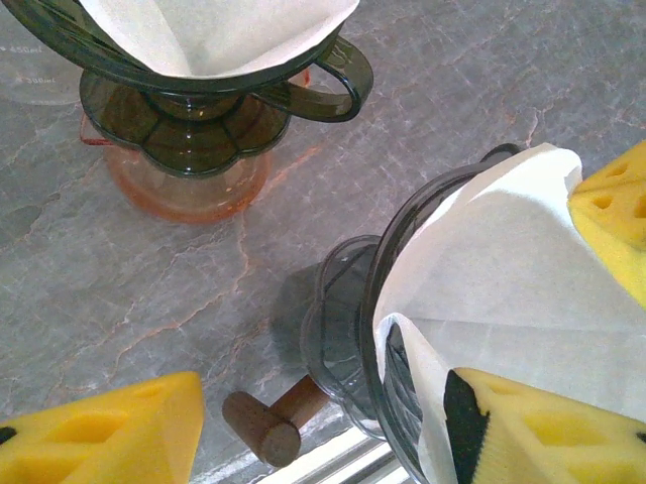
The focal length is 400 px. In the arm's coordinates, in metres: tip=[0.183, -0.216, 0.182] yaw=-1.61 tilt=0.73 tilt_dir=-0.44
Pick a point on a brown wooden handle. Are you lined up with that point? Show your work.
Brown wooden handle: pixel (267, 425)
Going straight down, the gripper lands at: (238, 350)
Gap right in the picture ≈ 0.004 m
Gap up in the picture ≈ -0.027 m
Picture right, in the arm's axes = (cos(yaw), sin(yaw)) = (cos(-1.61), sin(-1.61)) = (-0.039, -0.999)
Picture up, in the arm's axes = (-sin(yaw), cos(yaw)) = (0.999, -0.039)
Move = gap right × picture right + gap up × picture up = 0.004 × (-0.039, -0.999) + (-0.027) × (0.999, -0.039) = (-0.027, -0.003) m
Goal = tip + move = (0.183, -0.216) + (-0.027, -0.003) = (0.156, -0.219) m
Length of the move = √((-0.027)² + (-0.003)²) = 0.027 m
Lined up (within 0.02 m)? 0.027 ≥ 0.02, so no
